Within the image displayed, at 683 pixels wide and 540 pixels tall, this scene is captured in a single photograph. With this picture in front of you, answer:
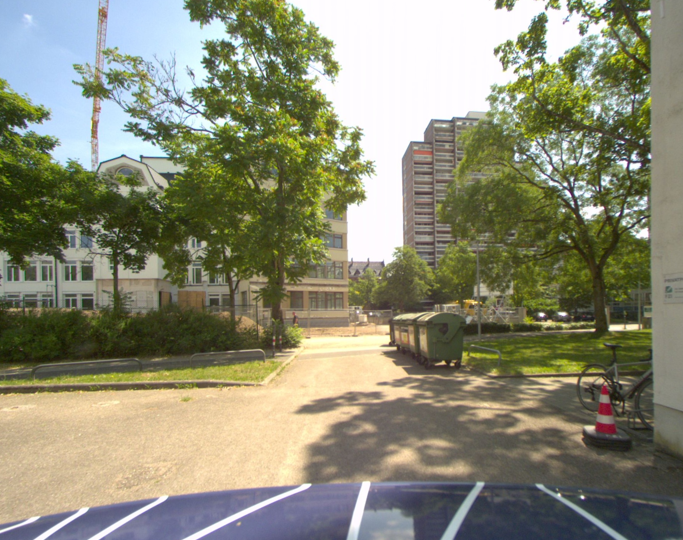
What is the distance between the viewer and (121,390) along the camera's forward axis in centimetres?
680

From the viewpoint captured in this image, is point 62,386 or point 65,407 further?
point 62,386

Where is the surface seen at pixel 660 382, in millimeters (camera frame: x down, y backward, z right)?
(1085, -2945, 3123)

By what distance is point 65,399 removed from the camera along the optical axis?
21.5 ft

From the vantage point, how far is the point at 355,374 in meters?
8.72

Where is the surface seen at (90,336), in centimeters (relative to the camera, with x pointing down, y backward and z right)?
(222, -1156, -814)

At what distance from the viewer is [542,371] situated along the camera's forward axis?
7.46 m

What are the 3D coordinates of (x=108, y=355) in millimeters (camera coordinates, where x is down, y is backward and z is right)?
(2914, -11705, -7735)

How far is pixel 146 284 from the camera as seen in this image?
1673 inches

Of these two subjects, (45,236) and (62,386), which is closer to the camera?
(62,386)

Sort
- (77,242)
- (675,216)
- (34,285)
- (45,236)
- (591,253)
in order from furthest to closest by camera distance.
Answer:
(34,285) → (591,253) → (77,242) → (45,236) → (675,216)

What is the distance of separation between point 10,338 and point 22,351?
1.93 feet

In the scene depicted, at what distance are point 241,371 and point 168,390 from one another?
8.75 feet

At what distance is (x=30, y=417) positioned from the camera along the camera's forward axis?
5606 mm

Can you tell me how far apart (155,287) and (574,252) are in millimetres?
42756

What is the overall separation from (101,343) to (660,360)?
46.6 ft

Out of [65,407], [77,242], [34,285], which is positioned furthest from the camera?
[34,285]

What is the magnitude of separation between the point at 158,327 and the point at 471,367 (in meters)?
10.9

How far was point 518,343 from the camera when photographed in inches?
550

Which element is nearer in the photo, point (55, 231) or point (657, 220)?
point (657, 220)

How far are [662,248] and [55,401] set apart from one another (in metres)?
9.55

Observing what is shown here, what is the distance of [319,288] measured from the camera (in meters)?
44.6

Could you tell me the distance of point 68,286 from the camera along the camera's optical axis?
1798 inches
